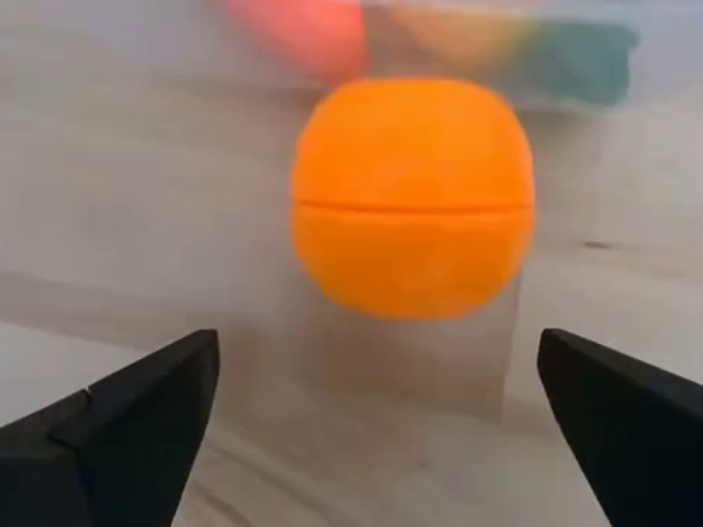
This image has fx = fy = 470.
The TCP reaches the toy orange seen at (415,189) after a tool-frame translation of 3 mm right, 38 mm up and 7 mm back.
